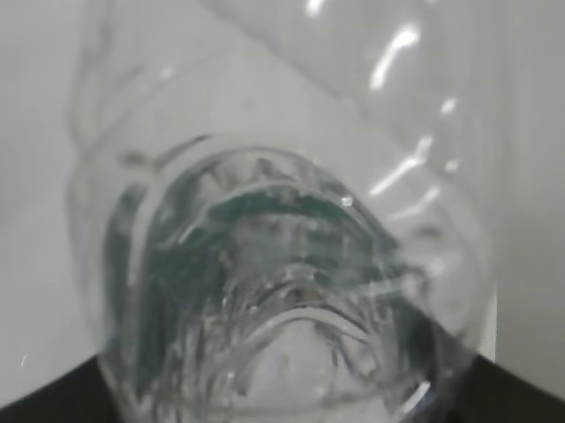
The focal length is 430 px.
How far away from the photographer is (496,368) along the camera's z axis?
7.2 centimetres

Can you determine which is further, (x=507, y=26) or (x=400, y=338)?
(x=507, y=26)

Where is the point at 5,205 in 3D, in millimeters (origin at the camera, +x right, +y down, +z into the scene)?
(-196, 7, 307)

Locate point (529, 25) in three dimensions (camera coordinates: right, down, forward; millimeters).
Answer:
(217, -151, 387)

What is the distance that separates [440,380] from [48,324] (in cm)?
28.0

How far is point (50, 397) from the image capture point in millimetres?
65

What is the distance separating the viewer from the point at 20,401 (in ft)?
0.21

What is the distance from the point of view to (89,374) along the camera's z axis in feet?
0.24

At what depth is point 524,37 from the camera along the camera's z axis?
1.285 ft

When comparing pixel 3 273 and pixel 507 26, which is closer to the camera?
pixel 3 273

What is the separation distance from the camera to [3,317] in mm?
270

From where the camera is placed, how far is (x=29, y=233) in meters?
0.30

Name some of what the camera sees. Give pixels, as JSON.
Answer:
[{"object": "Nongfu Spring water bottle", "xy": [291, 291]}]

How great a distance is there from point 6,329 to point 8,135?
0.15 metres

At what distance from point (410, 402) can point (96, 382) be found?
52 millimetres

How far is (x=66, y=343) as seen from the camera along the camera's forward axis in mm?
279

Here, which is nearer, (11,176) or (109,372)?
(109,372)

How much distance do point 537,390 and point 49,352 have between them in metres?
0.28
